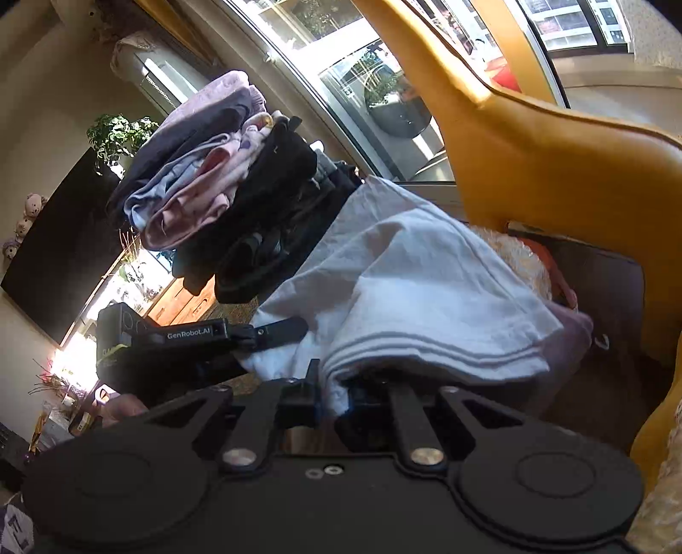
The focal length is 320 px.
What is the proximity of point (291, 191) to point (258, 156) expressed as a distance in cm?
9.2

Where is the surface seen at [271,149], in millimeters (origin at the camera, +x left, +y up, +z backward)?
(92, 207, -423)

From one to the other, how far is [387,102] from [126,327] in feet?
6.263

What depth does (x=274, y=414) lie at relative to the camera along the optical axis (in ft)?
0.245

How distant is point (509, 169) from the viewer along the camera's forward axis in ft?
1.848

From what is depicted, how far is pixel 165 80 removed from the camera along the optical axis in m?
1.319

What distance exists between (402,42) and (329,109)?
1.034 metres

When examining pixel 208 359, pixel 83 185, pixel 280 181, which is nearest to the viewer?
pixel 208 359

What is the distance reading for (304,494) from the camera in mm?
48

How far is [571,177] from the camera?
1.434 ft

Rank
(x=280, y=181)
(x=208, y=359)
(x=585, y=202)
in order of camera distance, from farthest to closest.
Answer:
1. (x=585, y=202)
2. (x=280, y=181)
3. (x=208, y=359)

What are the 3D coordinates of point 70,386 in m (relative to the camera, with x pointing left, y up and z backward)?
(1.881, -0.675, -1.593)

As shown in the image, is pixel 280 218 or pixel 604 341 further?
pixel 604 341

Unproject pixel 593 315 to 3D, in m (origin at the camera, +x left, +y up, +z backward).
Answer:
(-0.661, -0.061, -0.611)

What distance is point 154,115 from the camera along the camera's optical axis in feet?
4.806

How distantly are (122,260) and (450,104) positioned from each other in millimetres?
2016

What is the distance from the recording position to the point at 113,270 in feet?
5.718

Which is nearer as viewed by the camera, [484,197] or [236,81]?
[236,81]

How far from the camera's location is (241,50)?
1223 mm

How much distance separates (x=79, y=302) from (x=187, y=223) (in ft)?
6.551

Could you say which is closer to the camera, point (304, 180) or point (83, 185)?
point (304, 180)

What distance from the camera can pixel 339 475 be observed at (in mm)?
53

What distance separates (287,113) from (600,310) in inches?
63.30
